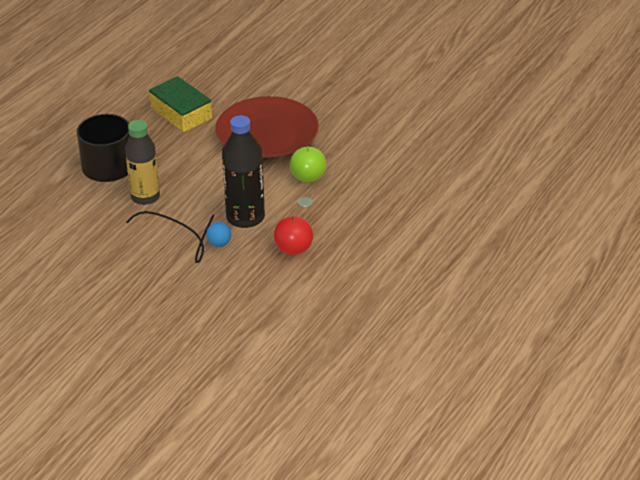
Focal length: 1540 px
Question: Let me know the depth of the sponge seen at (180, 103).
Answer: 268 cm from the camera.

Question: Let me know the depth of the mug seen at (103, 147).
Answer: 254 cm from the camera.

Question: Let me know the depth of the ball seen at (218, 234).
Answer: 243 cm from the camera.

Question: Let me know the depth of pixel (209, 234).
Answer: 243 cm from the camera.

Question: Let me know the depth of pixel (127, 193).
Answer: 256 cm from the camera.

Question: Let me know the depth of pixel (293, 173).
Answer: 256 cm from the camera.

